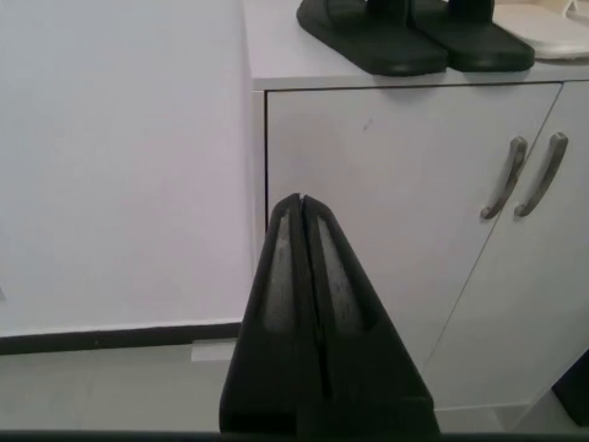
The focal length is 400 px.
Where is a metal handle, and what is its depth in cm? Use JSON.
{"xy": [557, 146], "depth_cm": 35.5}
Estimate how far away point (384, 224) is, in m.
0.412
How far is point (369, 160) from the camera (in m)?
0.358
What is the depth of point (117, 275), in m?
0.803
